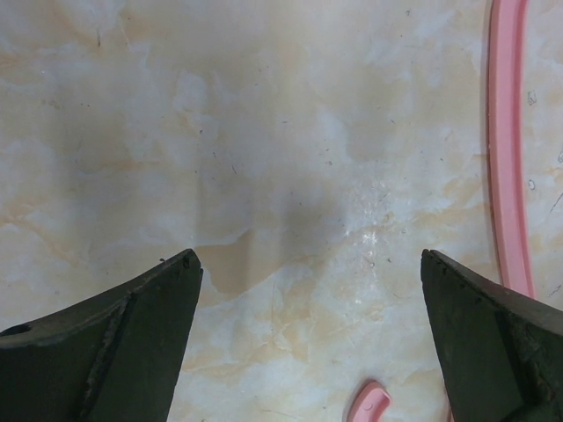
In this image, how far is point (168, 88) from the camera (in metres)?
0.17

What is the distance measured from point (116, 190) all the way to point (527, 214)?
8.35 inches

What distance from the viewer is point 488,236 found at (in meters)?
0.20

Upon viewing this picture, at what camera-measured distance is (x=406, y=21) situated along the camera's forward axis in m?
0.18

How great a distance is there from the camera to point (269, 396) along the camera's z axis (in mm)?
196

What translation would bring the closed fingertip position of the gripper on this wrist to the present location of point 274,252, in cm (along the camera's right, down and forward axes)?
(-1.5, 0.1, 3.5)

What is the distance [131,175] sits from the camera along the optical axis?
0.17m

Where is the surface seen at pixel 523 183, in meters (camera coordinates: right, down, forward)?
(0.131, -0.015, 0.195)

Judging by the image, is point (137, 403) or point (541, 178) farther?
point (541, 178)

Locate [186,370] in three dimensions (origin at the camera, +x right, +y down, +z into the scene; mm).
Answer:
(-45, 77, 187)

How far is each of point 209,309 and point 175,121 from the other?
8.8 cm

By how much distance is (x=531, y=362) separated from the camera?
0.07 m

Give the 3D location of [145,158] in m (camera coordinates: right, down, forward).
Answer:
(-0.059, -0.023, 0.169)

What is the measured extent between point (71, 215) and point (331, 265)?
0.12 m

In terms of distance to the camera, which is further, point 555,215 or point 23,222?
point 555,215

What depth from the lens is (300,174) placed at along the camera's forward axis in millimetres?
180

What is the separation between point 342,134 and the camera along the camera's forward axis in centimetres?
18.0

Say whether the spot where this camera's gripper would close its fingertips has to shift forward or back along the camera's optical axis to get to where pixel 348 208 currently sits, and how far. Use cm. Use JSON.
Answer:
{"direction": "forward", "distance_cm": 3.8}

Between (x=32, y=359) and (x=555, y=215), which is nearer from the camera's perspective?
(x=32, y=359)

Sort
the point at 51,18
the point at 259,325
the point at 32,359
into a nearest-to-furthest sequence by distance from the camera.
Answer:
the point at 32,359 → the point at 51,18 → the point at 259,325

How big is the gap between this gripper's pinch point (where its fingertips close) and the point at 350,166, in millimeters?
58

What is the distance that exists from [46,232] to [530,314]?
179mm

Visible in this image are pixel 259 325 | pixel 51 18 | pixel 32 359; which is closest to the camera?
pixel 32 359

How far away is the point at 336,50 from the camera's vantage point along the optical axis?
0.570 ft

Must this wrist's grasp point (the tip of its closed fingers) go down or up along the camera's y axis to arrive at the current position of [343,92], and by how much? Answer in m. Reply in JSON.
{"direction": "up", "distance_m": 0.075}

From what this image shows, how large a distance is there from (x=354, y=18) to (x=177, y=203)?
4.62 inches

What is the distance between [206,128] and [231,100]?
17mm
